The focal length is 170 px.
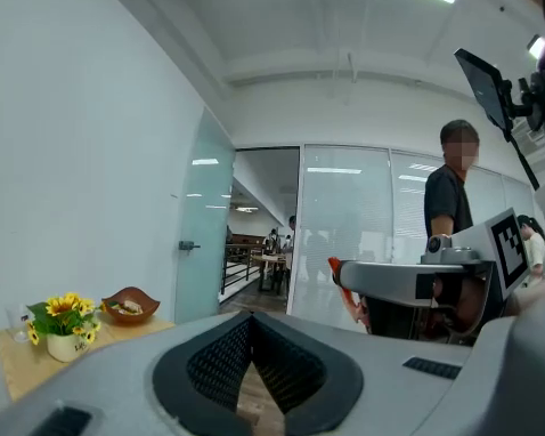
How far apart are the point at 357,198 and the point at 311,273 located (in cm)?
101.6

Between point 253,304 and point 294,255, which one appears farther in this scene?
point 253,304

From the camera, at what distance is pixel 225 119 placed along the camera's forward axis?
2351 mm

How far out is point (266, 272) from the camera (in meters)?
4.060

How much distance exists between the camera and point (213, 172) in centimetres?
180.7

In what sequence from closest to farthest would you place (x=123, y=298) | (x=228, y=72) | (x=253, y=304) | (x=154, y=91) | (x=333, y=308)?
(x=123, y=298) < (x=154, y=91) < (x=333, y=308) < (x=228, y=72) < (x=253, y=304)

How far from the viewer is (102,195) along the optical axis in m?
0.684

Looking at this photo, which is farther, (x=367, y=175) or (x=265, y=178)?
(x=265, y=178)

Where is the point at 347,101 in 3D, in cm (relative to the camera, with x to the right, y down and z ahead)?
(107.0, -162.7, 210.5)

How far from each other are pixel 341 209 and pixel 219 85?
2331 millimetres

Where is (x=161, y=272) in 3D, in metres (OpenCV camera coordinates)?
(-0.874, 0.428, 1.152)

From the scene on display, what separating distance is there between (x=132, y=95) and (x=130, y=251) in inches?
40.90

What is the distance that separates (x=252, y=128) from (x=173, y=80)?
129.0cm

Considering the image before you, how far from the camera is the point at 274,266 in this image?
3785mm

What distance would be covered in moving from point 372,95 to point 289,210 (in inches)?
103.75

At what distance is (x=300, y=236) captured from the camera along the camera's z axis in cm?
195.8

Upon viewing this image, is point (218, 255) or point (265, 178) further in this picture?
point (265, 178)

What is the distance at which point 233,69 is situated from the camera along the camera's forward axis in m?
1.975

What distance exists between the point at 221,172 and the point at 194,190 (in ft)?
1.853

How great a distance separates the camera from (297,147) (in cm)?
216.1

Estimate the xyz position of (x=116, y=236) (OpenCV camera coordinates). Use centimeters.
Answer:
(-92.9, 10.4, 78.7)

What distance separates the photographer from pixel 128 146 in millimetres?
820

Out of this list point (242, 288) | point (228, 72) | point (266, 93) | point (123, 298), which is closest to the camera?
point (123, 298)
